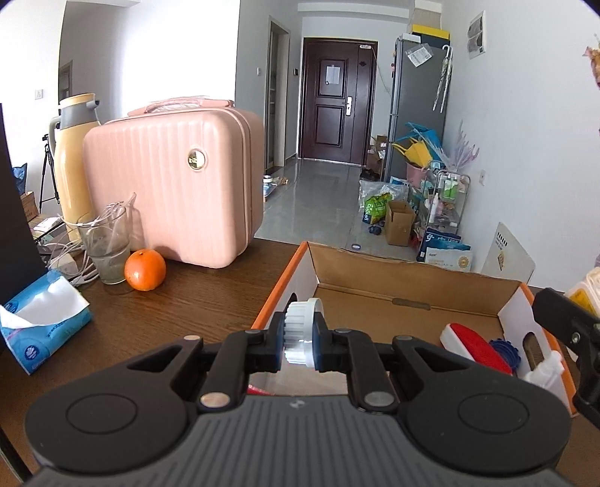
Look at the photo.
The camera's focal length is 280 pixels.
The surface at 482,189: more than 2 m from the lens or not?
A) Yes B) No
B
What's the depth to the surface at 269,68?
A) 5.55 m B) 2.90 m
B
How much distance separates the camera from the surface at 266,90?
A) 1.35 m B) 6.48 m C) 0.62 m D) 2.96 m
D
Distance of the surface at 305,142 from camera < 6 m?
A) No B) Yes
B
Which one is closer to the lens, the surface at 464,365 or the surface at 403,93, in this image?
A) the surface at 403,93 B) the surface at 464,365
B
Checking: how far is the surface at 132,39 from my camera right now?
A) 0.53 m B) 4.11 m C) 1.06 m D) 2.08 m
D
